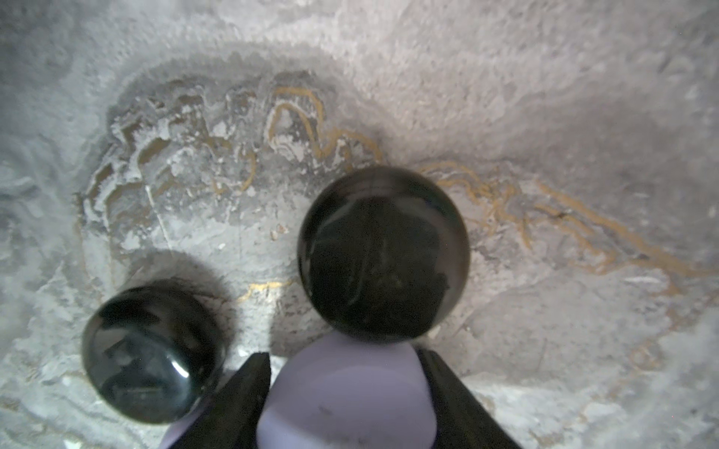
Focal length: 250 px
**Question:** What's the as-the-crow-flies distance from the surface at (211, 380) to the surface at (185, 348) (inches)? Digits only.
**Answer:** 0.7

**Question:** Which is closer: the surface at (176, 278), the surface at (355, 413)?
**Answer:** surface at (355, 413)

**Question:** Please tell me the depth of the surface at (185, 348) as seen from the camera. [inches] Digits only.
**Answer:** 3.2

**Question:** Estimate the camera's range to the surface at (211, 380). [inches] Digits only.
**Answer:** 3.5

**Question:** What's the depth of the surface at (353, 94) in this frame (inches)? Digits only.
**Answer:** 3.0

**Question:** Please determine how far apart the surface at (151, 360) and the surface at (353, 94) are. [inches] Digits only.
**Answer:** 4.1

